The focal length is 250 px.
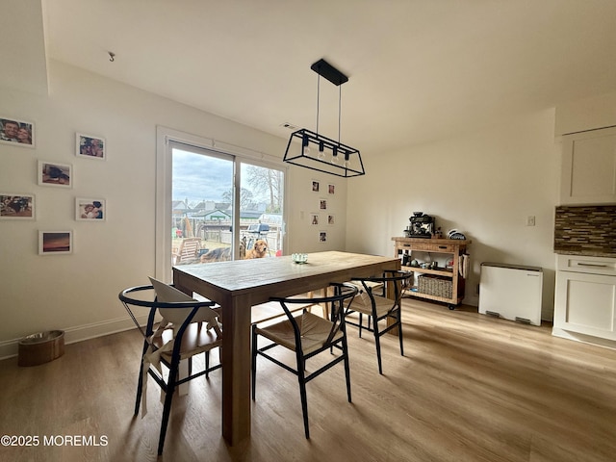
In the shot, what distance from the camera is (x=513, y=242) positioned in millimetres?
3287

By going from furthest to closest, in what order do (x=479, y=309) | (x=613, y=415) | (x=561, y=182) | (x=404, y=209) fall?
(x=404, y=209), (x=479, y=309), (x=561, y=182), (x=613, y=415)

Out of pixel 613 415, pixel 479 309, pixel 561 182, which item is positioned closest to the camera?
pixel 613 415

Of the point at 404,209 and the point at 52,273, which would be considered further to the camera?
the point at 404,209

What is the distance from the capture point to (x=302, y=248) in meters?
4.32

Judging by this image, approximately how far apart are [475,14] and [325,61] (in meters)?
1.04

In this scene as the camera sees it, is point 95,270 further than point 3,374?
Yes

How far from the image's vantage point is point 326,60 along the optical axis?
206cm

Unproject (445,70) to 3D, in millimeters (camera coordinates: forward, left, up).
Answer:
(2180, -1189, 1389)

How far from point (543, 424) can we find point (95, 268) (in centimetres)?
356

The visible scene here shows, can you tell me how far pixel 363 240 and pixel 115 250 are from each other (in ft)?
12.5

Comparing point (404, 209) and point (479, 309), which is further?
point (404, 209)

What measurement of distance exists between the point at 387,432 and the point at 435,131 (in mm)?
3598

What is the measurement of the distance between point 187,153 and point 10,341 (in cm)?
225

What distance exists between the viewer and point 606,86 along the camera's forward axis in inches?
93.0

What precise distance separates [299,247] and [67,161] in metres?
2.99

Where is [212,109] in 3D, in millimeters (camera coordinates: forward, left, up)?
(2986, 1137, 1446)

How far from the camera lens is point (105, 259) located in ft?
7.97

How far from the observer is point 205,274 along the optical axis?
167 cm

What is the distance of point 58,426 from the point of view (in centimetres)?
134

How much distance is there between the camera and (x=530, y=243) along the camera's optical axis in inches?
125

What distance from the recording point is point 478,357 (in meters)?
2.15

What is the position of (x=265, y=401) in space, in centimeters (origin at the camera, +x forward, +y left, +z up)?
(159, 27, -108)
